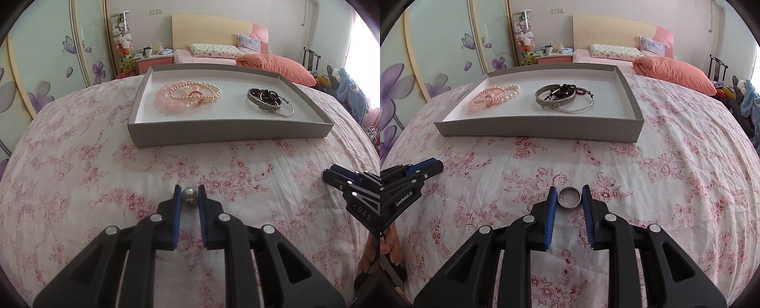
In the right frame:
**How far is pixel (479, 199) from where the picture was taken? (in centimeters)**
roughly 12 cm

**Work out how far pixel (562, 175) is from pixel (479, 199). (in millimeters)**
roughly 91 mm

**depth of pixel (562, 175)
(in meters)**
roughly 0.14 m

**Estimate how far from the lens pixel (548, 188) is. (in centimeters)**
roughly 13 cm

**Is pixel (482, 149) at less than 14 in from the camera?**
yes

